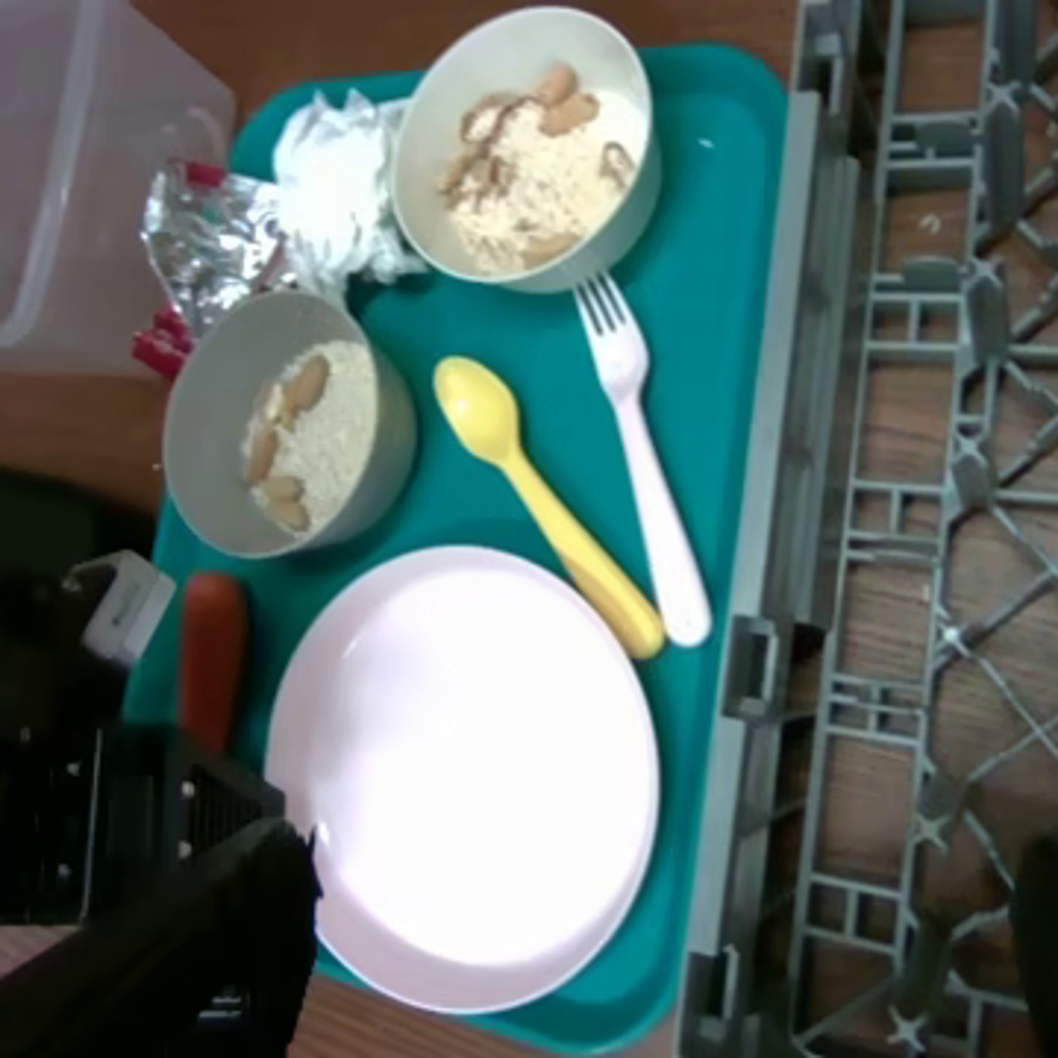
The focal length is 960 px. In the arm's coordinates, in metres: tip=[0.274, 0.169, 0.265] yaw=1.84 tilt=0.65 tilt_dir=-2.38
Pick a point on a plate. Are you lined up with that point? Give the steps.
Plate: pixel (465, 745)
Going straight down, the gripper lands at: (910, 720)
Error right in the picture: about -0.185 m
Error up in the picture: about -0.016 m
Picture right, in the arm's axes = (cos(yaw), sin(yaw)) = (cos(1.84), sin(1.84)) = (-0.266, 0.964)
Picture up, in the arm's axes = (-sin(yaw), cos(yaw)) = (-0.964, -0.266)
Move = error right * picture right + error up * picture up = -0.185 * (-0.266, 0.964) + (-0.016) * (-0.964, -0.266) = (0.065, -0.174) m
Goal = tip + move = (0.274, 0.169) + (0.065, -0.174) = (0.339, -0.005) m
Length of the move = sqrt(0.065^2 + (-0.174)^2) = 0.186 m
Lined up (within 0.02 m)? 0.186 >= 0.02, so no
